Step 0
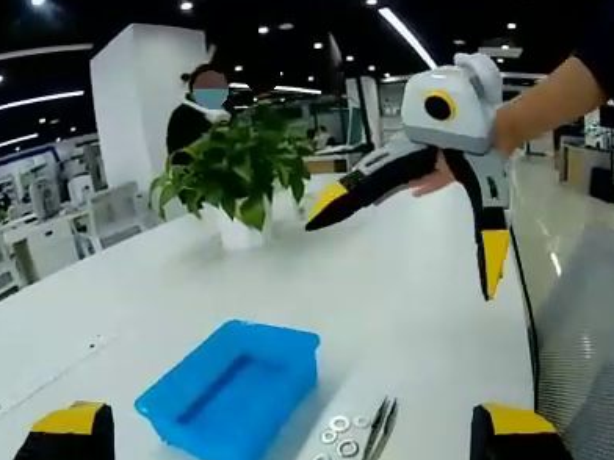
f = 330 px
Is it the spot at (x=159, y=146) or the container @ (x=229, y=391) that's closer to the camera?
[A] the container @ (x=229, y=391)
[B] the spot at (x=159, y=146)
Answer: A
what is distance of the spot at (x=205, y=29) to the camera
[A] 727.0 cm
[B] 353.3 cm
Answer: B
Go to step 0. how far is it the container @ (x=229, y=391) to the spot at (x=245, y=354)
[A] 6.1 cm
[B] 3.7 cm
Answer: A
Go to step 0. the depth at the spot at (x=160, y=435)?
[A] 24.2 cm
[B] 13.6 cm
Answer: A
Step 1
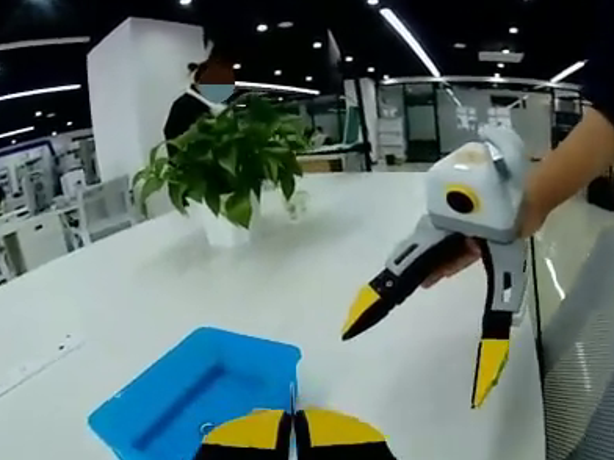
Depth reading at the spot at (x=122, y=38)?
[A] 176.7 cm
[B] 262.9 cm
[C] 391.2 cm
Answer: B
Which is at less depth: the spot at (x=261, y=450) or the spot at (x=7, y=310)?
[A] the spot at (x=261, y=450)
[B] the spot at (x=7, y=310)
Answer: A
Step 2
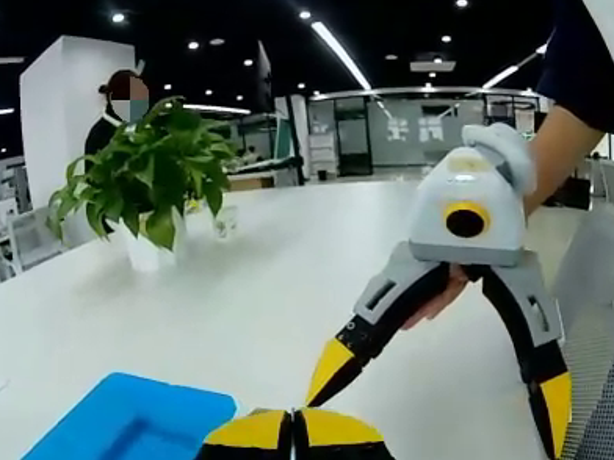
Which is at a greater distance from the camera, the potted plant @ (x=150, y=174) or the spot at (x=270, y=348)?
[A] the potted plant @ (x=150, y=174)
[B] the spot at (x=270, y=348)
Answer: A
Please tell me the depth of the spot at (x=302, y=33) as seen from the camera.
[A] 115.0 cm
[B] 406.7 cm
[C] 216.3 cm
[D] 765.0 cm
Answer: B
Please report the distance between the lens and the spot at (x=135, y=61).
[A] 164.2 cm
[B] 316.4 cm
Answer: B
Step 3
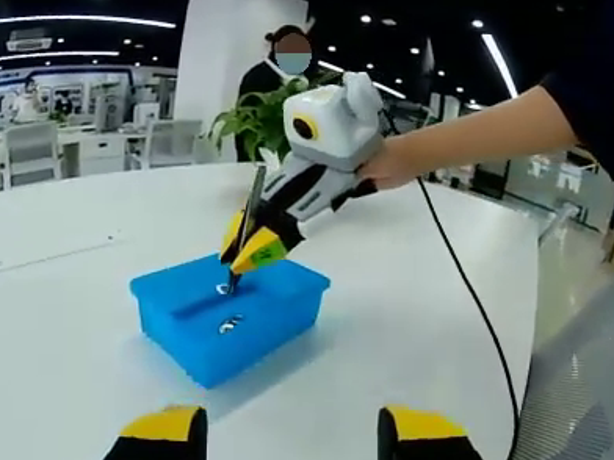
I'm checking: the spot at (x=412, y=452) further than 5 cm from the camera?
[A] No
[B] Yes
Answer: B
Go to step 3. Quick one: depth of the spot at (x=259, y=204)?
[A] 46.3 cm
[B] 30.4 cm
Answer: B
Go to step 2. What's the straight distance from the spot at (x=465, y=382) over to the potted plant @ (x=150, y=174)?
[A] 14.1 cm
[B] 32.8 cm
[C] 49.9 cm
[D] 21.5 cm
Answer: C
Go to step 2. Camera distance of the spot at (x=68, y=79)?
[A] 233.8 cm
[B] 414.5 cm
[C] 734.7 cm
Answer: A
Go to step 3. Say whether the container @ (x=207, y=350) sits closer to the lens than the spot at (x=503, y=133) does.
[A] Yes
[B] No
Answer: A
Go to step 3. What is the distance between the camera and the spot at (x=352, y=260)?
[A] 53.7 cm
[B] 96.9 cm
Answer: A
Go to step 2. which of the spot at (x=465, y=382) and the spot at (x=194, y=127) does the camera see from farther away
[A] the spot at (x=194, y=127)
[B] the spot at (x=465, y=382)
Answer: A
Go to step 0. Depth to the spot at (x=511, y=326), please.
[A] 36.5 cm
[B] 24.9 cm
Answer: A
